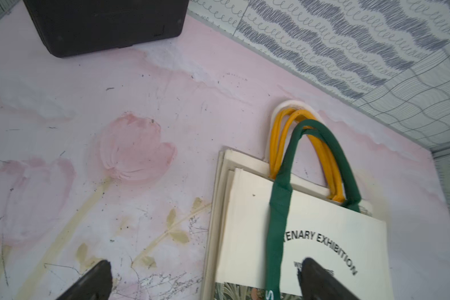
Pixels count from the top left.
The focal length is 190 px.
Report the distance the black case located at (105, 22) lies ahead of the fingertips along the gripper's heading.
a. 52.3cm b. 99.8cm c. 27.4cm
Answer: c
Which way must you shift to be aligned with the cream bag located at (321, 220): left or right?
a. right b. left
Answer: a
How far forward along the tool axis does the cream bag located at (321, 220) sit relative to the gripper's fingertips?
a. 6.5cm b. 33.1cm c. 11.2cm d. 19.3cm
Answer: d
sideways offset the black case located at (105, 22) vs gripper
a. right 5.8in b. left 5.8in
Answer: b
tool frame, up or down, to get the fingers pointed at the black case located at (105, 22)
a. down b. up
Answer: b
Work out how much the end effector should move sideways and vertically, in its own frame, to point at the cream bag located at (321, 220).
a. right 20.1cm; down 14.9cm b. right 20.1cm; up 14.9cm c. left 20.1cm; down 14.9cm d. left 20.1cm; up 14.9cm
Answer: a
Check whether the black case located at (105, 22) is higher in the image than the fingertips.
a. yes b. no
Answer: a
